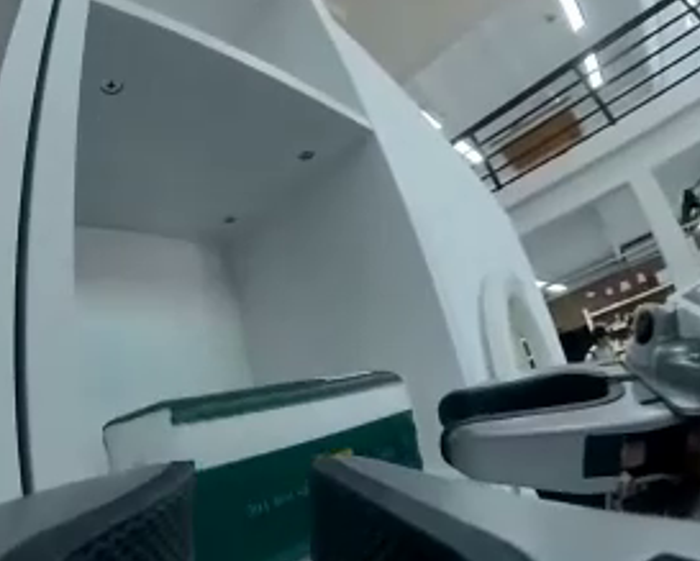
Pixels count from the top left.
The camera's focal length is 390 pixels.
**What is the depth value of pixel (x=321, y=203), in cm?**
The depth is 38.4 cm.

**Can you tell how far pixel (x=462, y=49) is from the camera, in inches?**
204.4 in or so.

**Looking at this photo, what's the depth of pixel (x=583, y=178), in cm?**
That's 360.7 cm.

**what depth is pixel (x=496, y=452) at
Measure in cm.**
Roughly 16.6 cm.

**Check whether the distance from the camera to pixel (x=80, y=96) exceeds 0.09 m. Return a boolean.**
True

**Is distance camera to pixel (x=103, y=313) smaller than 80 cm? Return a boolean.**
True

